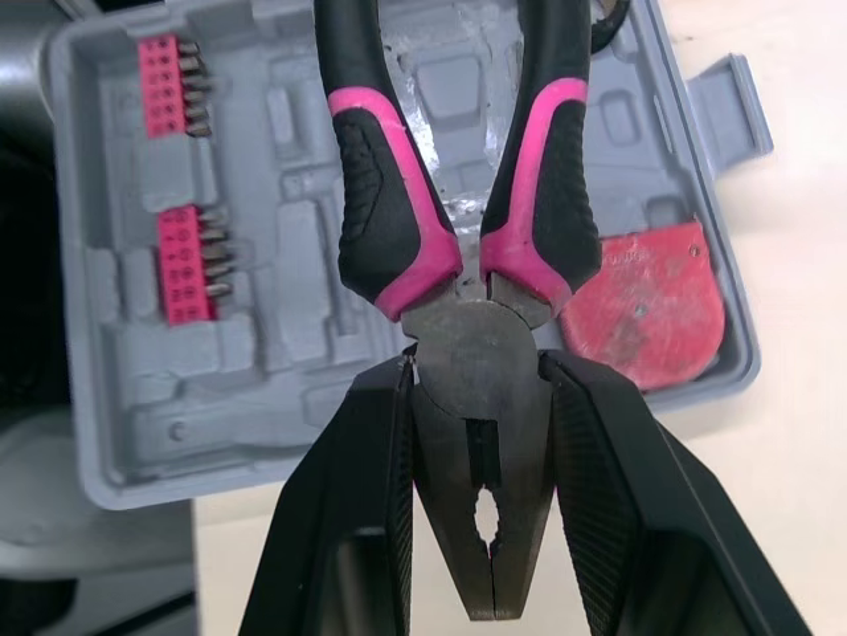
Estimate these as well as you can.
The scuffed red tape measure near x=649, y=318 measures 5.6 centimeters across.
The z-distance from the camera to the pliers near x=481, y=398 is 8.6 centimeters.
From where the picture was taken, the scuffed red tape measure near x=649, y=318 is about 18.2 centimeters away.
